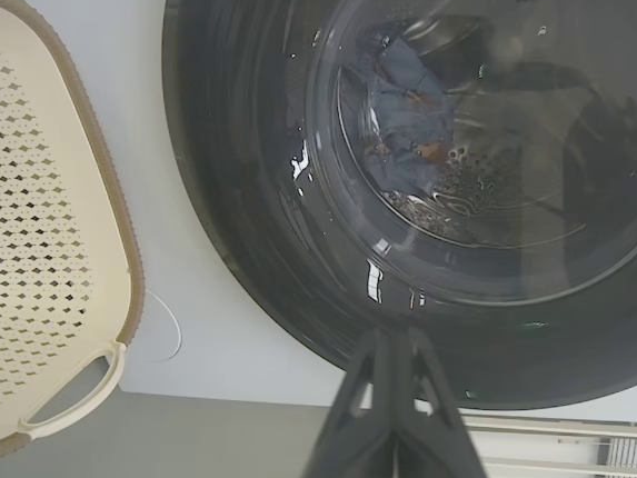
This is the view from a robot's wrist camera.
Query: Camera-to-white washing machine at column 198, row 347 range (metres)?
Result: Looking through the camera, the white washing machine at column 198, row 347 is about 0.57 m away.
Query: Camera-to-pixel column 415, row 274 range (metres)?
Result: Looking through the camera, pixel column 415, row 274 is about 0.46 m away.
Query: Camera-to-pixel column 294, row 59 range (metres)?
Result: Looking through the camera, pixel column 294, row 59 is about 0.39 m away.
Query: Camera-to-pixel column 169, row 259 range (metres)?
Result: Looking through the camera, pixel column 169, row 259 is about 0.52 m away.
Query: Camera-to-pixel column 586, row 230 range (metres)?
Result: Looking through the camera, pixel column 586, row 230 is about 0.40 m away.
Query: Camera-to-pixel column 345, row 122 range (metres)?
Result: Looking through the camera, pixel column 345, row 122 is about 0.43 m away.
